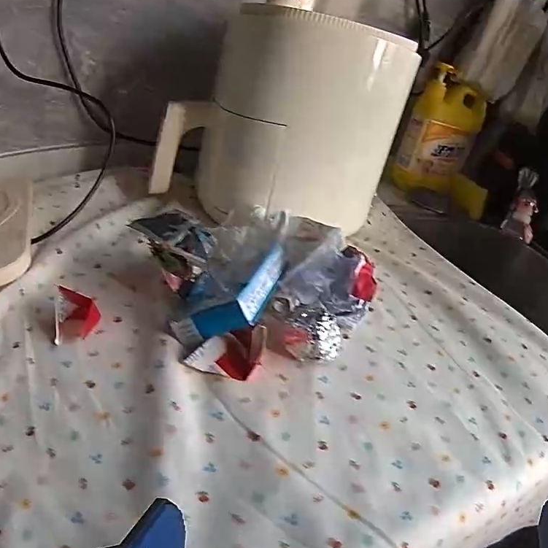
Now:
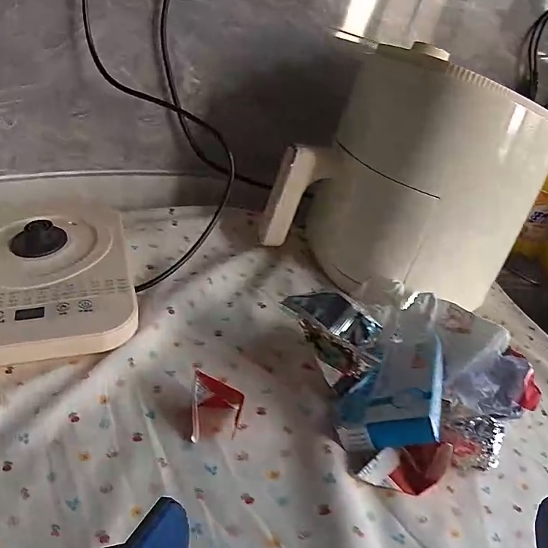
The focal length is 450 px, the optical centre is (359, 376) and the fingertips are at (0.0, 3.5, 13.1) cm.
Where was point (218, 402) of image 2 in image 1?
[81, 313]
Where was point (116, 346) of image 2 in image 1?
[10, 281]
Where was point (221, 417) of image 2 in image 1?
[84, 326]
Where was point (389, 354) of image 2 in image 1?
[234, 264]
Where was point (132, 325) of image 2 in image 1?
[23, 263]
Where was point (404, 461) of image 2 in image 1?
[232, 349]
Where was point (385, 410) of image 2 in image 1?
[208, 302]
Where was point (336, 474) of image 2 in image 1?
[166, 361]
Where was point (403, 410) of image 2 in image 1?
[220, 299]
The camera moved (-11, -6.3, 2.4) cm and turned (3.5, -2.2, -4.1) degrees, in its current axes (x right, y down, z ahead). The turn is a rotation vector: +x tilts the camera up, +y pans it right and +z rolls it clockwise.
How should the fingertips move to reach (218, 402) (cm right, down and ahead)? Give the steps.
Same point in image 1: (81, 313)
Lens distortion: too large to triangulate
Depth by eye ≈ 28.0 cm
Right of the camera ≈ -9.0 cm
Down from the camera ≈ 1.7 cm
From the fingertips = (right, down, depth) - fingertips = (-9.0, 1.7, 28.0) - (0.0, 3.5, 13.1) = (-9.0, -1.8, 14.9) cm
Between the fingers? no
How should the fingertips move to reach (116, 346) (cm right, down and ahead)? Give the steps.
Same point in image 1: (10, 281)
Lens distortion: too large to triangulate
Depth by eye ≈ 28.6 cm
Right of the camera ≈ -17.2 cm
Down from the camera ≈ -2.2 cm
From the fingertips = (right, down, depth) - fingertips = (-17.2, -2.2, 28.6) - (0.0, 3.5, 13.1) = (-17.2, -5.7, 15.5) cm
Between the fingers? no
